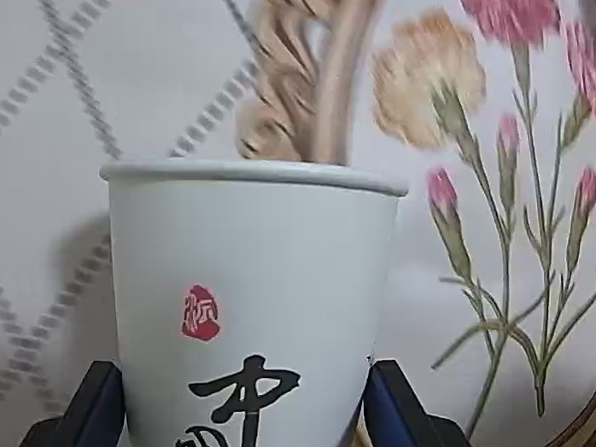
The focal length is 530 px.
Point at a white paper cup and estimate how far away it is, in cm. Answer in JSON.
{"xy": [245, 268], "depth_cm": 8.7}
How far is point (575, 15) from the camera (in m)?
0.178
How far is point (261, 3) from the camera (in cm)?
16.9
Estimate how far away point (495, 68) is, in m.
0.174
